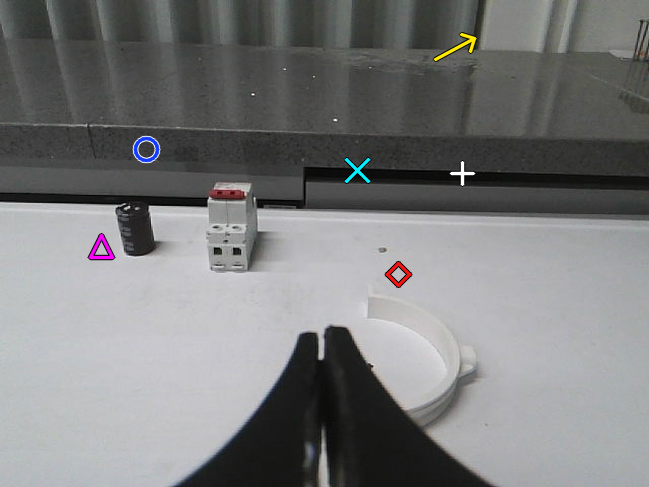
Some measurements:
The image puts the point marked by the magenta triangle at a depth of 507mm.
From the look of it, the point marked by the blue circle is 545mm from the camera.
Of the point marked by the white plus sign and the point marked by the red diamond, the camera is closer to the point marked by the red diamond.
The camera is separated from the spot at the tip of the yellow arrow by 1054mm.
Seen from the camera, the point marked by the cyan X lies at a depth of 581mm.
